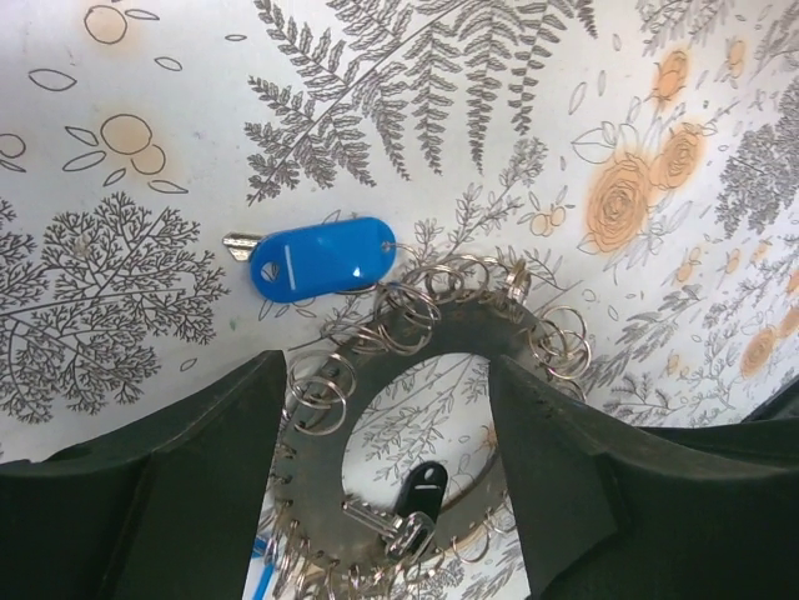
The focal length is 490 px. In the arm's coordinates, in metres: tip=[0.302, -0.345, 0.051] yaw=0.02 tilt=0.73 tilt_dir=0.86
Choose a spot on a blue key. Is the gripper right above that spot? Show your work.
Blue key: pixel (342, 255)
Going straight down, the gripper lands at: (344, 330)
Gap right in the picture ≈ -0.003 m
Gap up in the picture ≈ 0.029 m
Picture right, in the arm's axes = (cos(yaw), sin(yaw)) = (cos(0.02), sin(0.02)) = (1.000, 0.020)
Picture up, in the arm's axes = (-sin(yaw), cos(yaw)) = (-0.020, 1.000)
Move = gap right * picture right + gap up * picture up = -0.003 * (1.000, 0.020) + 0.029 * (-0.020, 1.000) = (-0.004, 0.029) m
New position = tip + move = (0.302, -0.345) + (-0.004, 0.029) = (0.298, -0.316) m
Distance to move = sqrt((-0.004)^2 + 0.029^2) = 0.029 m
Lined up (within 0.02 m)? 0.029 >= 0.02, so no
